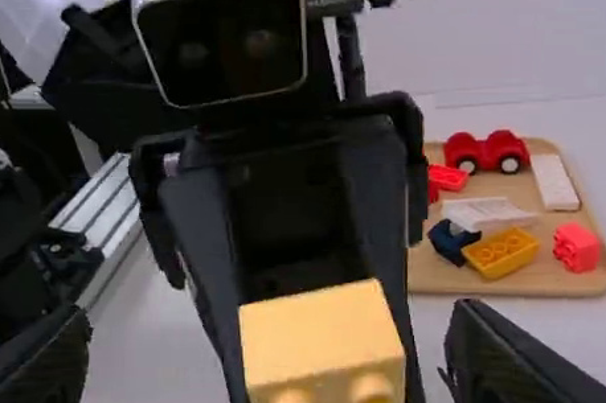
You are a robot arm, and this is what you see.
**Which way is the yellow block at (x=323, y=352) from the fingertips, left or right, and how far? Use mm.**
Something like 11 mm to the right.

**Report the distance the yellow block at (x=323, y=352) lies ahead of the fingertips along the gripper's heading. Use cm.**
Close to 0.6 cm.

